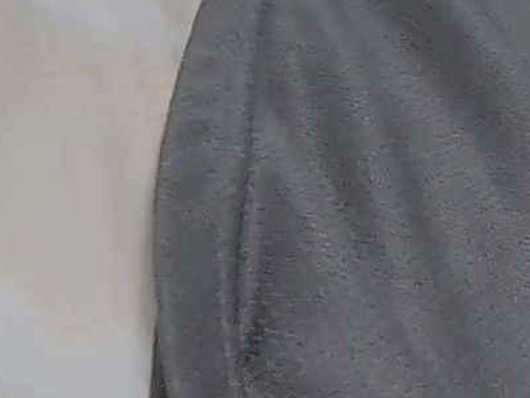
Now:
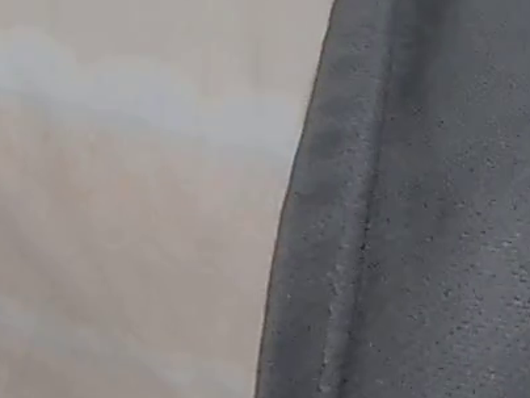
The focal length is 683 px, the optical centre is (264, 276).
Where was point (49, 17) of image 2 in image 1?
out of view
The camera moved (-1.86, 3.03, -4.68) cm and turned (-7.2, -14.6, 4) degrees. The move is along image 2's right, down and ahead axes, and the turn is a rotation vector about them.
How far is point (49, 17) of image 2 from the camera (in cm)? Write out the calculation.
In image 1: out of view, so can't triangulate
Estimated depth ≈ 15.4 cm
